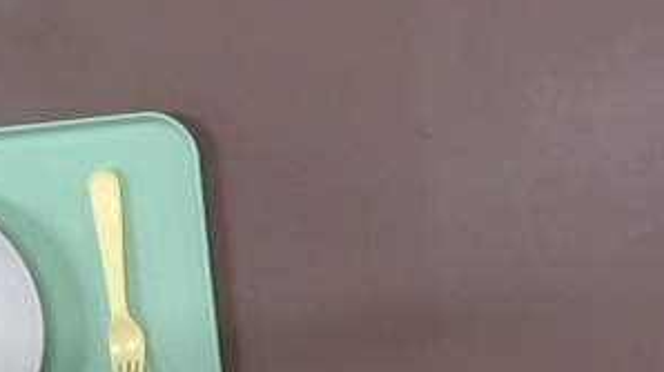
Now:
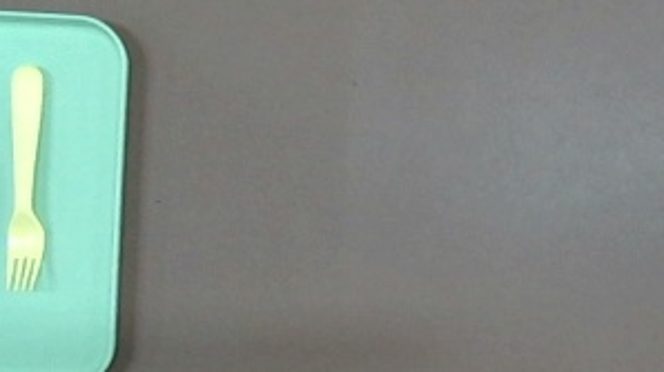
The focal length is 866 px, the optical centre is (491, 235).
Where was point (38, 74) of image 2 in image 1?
[113, 176]
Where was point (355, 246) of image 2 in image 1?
[453, 301]
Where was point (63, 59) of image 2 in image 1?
[134, 157]
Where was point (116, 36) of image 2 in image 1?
[182, 126]
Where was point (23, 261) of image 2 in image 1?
[127, 365]
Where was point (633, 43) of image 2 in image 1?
out of view
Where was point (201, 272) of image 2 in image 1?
[303, 351]
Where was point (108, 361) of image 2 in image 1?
out of view
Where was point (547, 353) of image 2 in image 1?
out of view
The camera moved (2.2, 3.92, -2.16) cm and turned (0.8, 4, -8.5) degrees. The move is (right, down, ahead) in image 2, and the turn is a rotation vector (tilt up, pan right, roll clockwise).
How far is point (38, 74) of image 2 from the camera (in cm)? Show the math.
Same point in image 1: (113, 176)
Lens distortion: small
With the camera's turn undone = (113, 176) rotated by (-0.8, -4, 8.5) degrees = (52, 125)
Shift in y = 125 - 74 = 51 px
Pixels from centre = 125 - 235 = -110 px
Depth = (focal length · move down - pixels from centre · move ahead) / shift = (866 · 3.92 - (-110) · (-2.16)) / 51 = (3394.72 - 237.6) / 51 = 3157.12 / 51 = 61.9 cm
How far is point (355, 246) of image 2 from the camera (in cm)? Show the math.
Same point in image 1: (453, 301)
Lens distortion: small
With the camera's turn undone = (453, 301) rotated by (-0.8, -4, 8.5) degrees = (382, 303)
Shift in y = 303 - 246 = 57 px
Pixels from centre = 303 - 235 = 68 px
Depth = (focal length · move down - pixels from centre · move ahead) / shift = (866 · 3.92 - 68 · (-2.16)) / 57 = (3394.72 - (-146.88)) / 57 = 3541.6 / 57 = 62.1 cm
